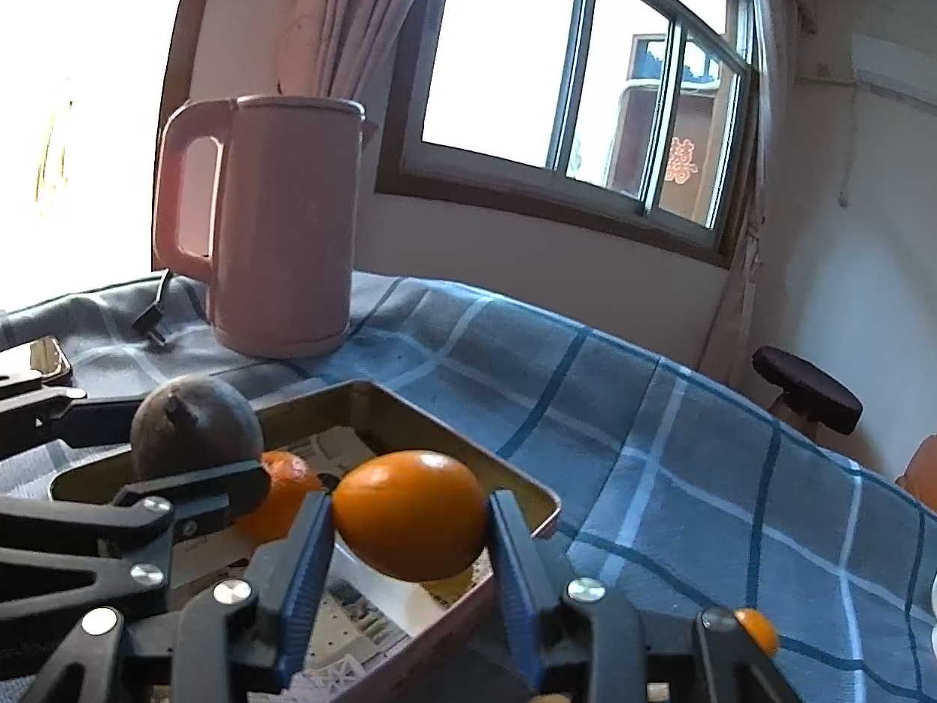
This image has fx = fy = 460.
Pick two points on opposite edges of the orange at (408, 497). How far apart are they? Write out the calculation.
Real span ≈ 3.3 cm
Edges: (406, 451), (413, 581)
Span in pixels = √((413 - 406)² + (581 - 451)²) = 130 px
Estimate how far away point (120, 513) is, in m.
0.094
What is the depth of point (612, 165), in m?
1.472
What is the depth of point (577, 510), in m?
0.275
